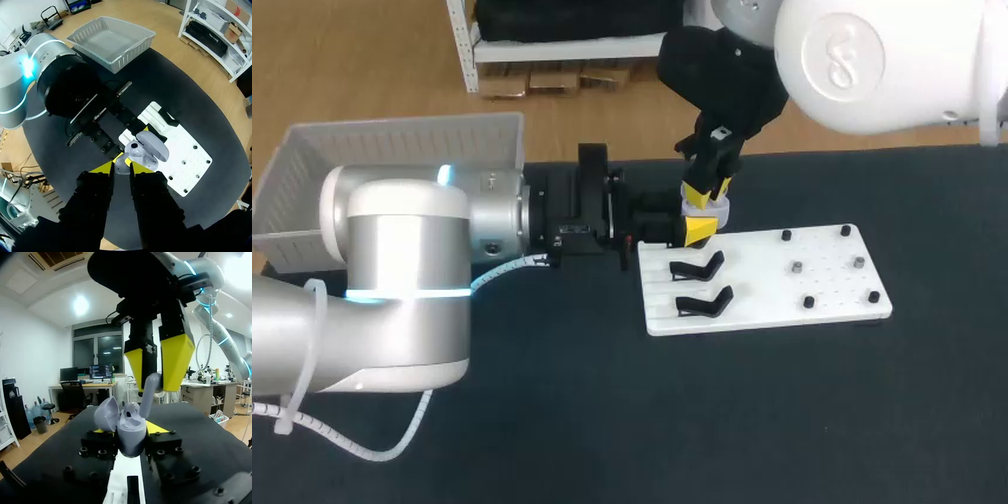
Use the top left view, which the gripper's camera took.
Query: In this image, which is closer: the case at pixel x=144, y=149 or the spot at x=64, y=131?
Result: The case at pixel x=144, y=149
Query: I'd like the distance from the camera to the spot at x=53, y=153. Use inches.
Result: Around 13.0 in
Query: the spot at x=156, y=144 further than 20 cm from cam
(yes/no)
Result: No
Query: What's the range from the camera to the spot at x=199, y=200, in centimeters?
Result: Around 26.8 cm
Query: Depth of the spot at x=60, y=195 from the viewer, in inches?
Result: Around 12.0 in
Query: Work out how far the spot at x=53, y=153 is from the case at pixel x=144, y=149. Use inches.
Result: Around 13.9 in
